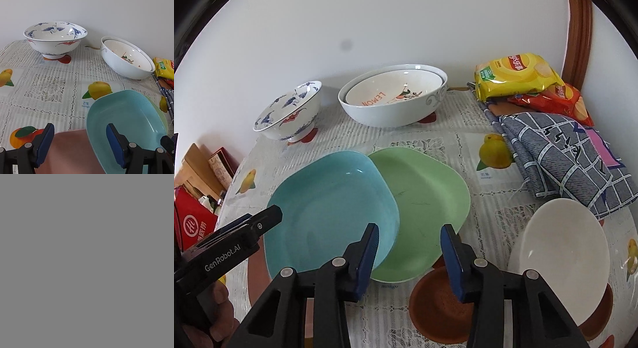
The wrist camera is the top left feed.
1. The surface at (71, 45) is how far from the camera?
22.8 cm
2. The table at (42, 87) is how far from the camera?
20.4 cm
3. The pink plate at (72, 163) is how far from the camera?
12.0 cm
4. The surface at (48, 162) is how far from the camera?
11.1 cm
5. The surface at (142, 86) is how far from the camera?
30.1 cm
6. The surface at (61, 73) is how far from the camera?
24.4 cm
